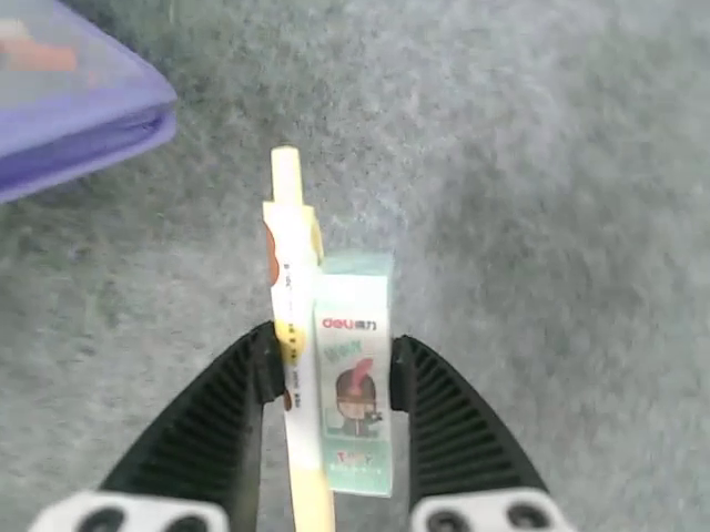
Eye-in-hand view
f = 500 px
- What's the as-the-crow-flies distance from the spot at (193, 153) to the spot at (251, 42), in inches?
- roughly 2.1 inches
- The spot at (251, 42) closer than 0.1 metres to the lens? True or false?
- false
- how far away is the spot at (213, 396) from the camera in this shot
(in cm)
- roughly 10.4 centimetres
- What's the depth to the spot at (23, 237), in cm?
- roughly 22.1 centimetres
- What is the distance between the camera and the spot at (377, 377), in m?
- roughly 0.130 metres
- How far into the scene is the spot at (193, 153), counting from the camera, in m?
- roughly 0.224 metres
